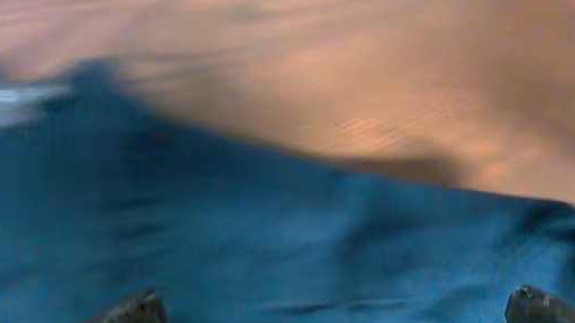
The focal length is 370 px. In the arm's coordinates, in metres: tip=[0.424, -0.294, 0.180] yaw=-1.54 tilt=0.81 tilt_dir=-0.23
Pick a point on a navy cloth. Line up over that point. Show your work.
Navy cloth: pixel (332, 273)
Where the gripper would land: (268, 300)
Error right in the picture ≈ 0.047 m
Error up in the picture ≈ 0.021 m
Picture right, in the arm's axes = (cos(yaw), sin(yaw)) = (cos(-1.54), sin(-1.54)) = (0.031, -1.000)
Picture up, in the arm's axes = (-sin(yaw), cos(yaw)) = (1.000, 0.031)
Move = error right × picture right + error up × picture up = 0.047 × (0.031, -1.000) + 0.021 × (1.000, 0.031) = (0.022, -0.046) m
Goal = tip + move = (0.424, -0.294) + (0.022, -0.046) = (0.446, -0.340) m
Distance to move = √(0.022² + (-0.046)²) = 0.051 m
Lined up to begin with (within 0.02 m)? 0.051 ≥ 0.02, so no
